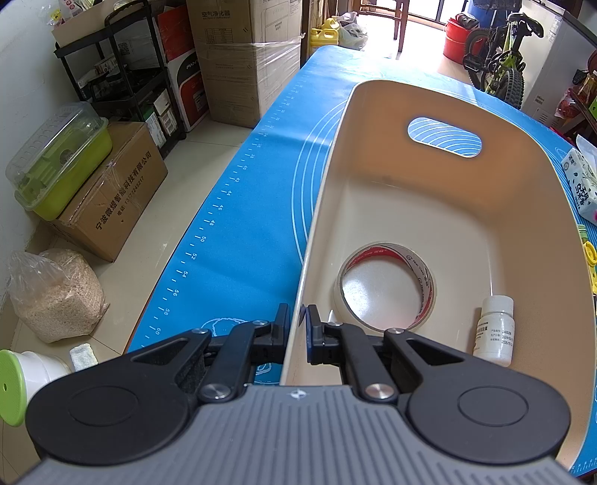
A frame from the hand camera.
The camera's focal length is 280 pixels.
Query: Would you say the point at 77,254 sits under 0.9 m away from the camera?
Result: yes
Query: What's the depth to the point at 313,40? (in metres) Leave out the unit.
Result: 1.093
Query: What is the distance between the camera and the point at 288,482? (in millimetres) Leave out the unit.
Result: 34
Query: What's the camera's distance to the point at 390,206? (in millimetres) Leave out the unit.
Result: 277
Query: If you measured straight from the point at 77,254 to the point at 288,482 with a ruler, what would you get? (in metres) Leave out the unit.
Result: 0.856
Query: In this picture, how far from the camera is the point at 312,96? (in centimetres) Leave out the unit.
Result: 38.1
